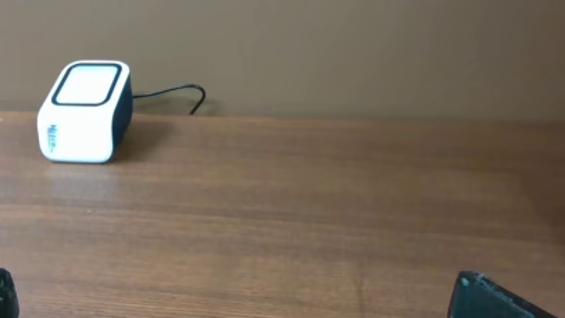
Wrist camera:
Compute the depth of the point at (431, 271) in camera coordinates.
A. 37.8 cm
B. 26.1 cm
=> A.
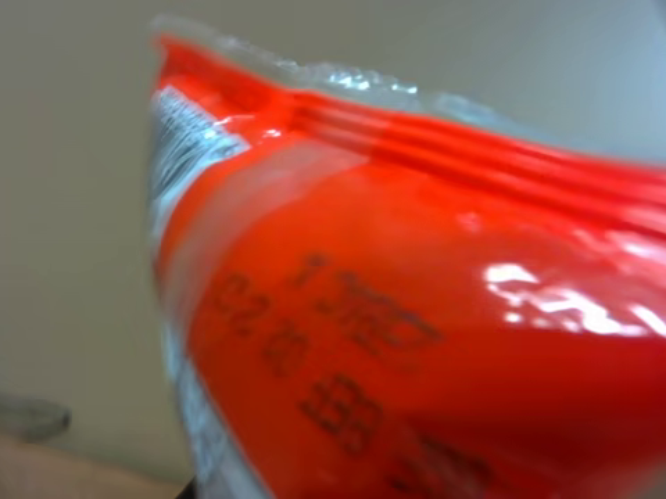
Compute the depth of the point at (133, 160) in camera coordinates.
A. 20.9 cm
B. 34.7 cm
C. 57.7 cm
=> B.
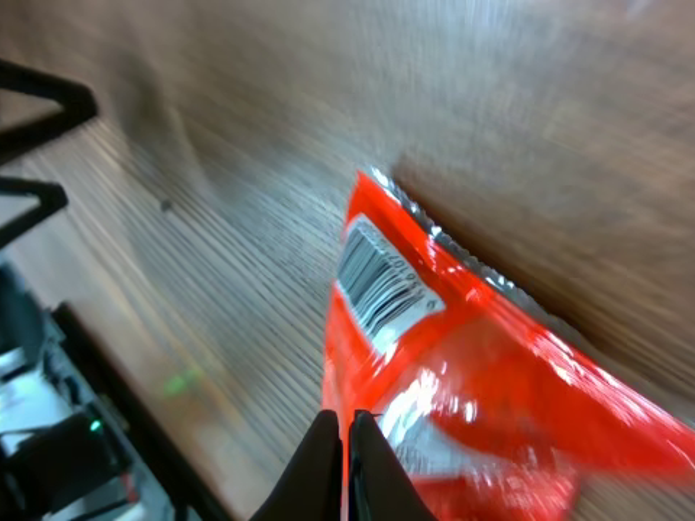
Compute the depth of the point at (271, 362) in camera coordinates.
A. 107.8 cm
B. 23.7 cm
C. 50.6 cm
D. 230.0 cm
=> B.
